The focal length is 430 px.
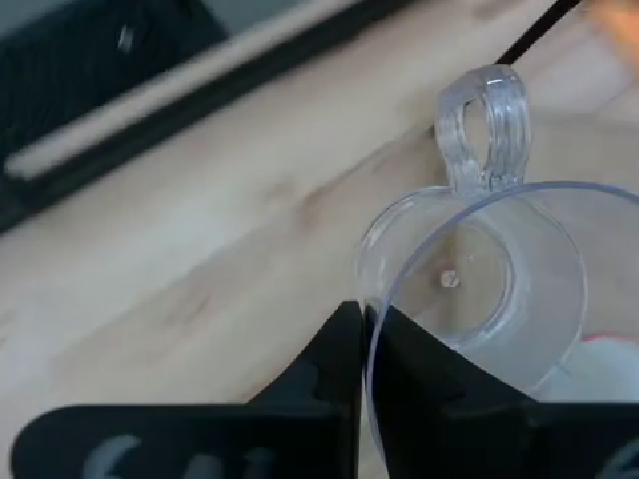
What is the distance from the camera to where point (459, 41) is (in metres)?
0.391

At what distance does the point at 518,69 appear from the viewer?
15.61 inches

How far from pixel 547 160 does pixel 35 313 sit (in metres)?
0.403

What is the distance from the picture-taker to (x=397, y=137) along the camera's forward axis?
368 mm

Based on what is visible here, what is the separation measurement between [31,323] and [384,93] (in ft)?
1.076

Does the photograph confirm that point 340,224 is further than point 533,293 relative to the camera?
Yes

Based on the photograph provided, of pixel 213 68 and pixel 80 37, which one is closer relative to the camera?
pixel 213 68

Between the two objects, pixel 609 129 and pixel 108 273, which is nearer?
pixel 108 273

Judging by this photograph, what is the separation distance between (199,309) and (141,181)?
107 mm

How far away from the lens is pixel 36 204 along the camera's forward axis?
0.993 ft

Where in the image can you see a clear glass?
[517,288]

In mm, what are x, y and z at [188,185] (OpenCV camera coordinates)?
(-102, -42, 335)

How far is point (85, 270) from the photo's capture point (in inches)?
12.45

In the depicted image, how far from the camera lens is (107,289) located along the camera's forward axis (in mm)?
317

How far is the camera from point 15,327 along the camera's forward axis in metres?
0.304

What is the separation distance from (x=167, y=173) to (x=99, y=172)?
0.048 metres

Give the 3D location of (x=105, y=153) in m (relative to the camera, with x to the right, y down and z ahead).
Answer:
(-0.156, -0.063, 0.314)

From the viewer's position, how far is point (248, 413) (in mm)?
35
